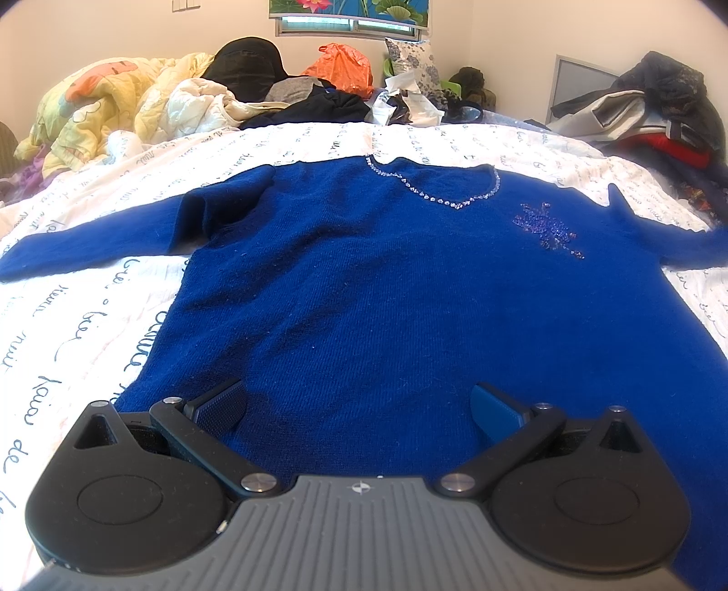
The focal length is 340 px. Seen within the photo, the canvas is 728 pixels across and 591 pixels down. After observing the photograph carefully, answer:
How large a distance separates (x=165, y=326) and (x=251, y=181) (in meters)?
0.172

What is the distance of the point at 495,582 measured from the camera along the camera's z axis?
0.112 ft

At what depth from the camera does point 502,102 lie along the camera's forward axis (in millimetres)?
2216

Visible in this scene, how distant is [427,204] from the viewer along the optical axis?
11.96 inches

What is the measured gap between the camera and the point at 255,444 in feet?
0.410

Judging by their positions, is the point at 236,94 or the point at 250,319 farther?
the point at 236,94

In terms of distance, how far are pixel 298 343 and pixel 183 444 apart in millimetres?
99

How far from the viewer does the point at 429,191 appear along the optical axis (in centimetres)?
33.1

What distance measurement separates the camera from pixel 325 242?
228 millimetres

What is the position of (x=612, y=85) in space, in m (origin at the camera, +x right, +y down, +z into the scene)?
(1.444, -1.253, 1.215)

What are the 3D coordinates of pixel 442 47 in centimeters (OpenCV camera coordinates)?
(66.6, -206.8, 210.4)

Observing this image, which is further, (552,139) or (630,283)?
(552,139)

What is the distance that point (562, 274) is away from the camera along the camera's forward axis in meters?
0.220

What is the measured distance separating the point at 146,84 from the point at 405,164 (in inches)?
29.36

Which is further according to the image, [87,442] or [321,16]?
[321,16]

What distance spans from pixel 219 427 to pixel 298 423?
0.035 m

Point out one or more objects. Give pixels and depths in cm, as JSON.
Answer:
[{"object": "white bedspread", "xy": [68, 309], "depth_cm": 18.1}, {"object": "blue knit sweater", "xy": [387, 282], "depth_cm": 20.2}, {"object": "orange bag", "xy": [339, 62], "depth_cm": 123.2}]

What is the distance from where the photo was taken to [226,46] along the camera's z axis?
0.704 metres
